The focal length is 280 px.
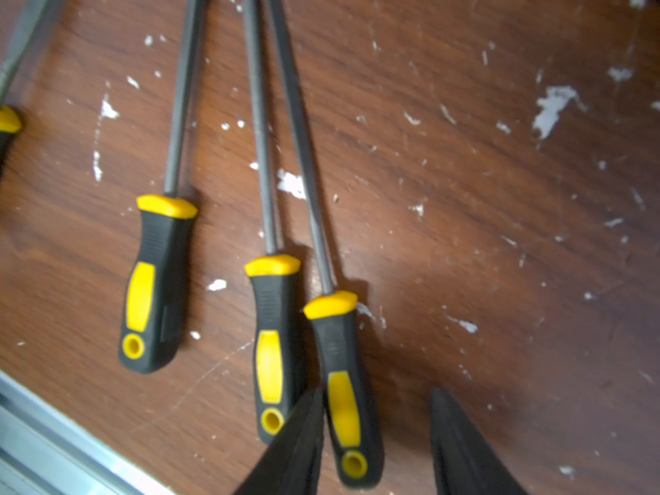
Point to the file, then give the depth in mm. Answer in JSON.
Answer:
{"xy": [341, 364], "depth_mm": 90}

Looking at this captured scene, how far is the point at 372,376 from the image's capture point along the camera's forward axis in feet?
0.326

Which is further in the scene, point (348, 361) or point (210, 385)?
point (210, 385)

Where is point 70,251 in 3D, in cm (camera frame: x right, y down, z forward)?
(-11.3, 0.2, 13.4)

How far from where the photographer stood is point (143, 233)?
10.7 cm

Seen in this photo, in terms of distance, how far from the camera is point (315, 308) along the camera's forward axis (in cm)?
9.2

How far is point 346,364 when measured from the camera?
90mm

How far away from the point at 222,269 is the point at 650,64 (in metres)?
0.150

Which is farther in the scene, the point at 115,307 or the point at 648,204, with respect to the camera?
the point at 115,307

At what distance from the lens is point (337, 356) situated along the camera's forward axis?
9.0cm

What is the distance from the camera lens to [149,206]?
10.5 centimetres

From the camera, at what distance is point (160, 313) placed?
4.25 inches

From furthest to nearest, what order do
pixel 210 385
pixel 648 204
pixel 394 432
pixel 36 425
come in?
pixel 36 425
pixel 210 385
pixel 394 432
pixel 648 204

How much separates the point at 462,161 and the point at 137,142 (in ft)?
0.407

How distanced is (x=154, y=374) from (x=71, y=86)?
4.60 inches

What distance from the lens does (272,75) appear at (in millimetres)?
101

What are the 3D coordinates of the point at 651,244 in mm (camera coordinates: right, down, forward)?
(95, -1, 73)

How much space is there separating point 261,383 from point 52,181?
12.4 centimetres
